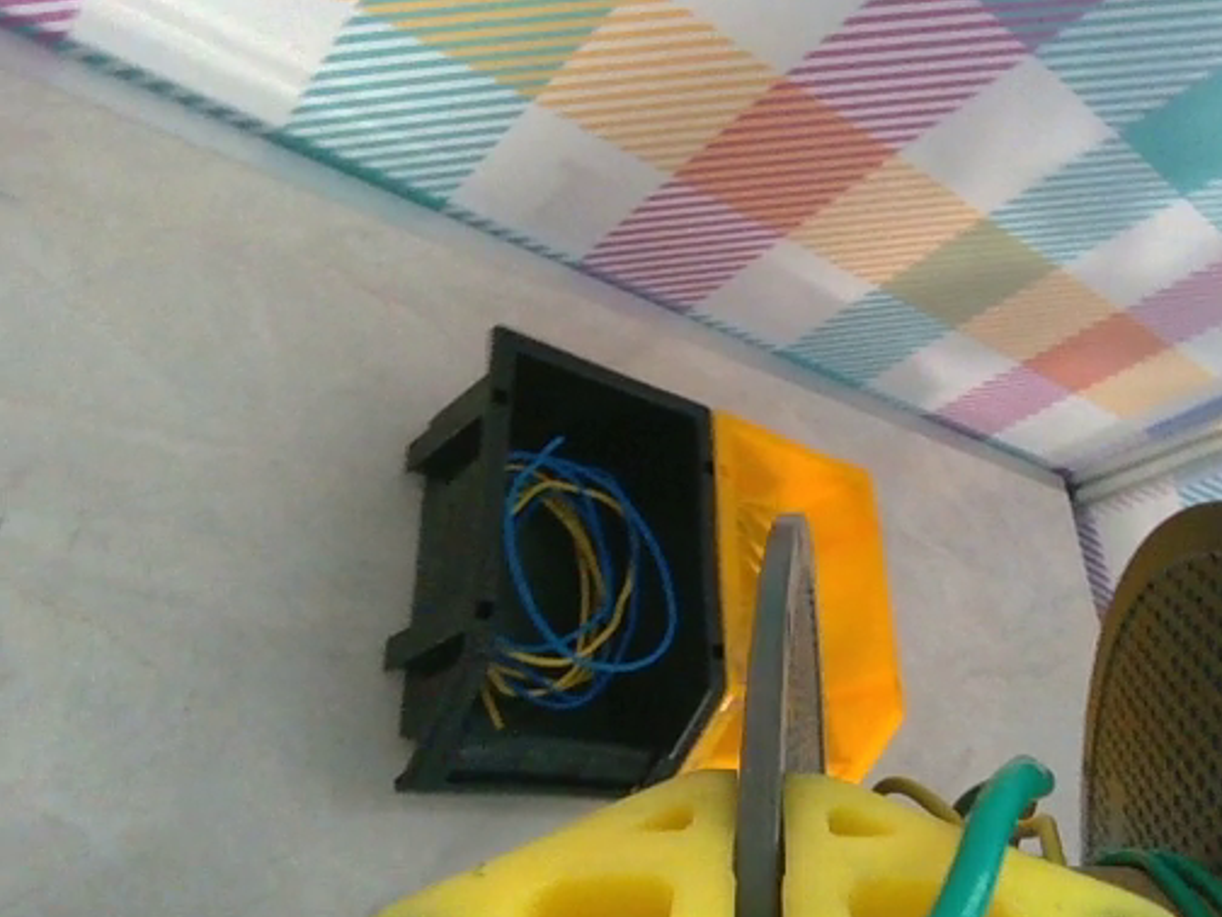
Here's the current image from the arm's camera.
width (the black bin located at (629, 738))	0.129 m
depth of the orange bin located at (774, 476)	0.516 m
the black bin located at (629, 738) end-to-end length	0.182 m
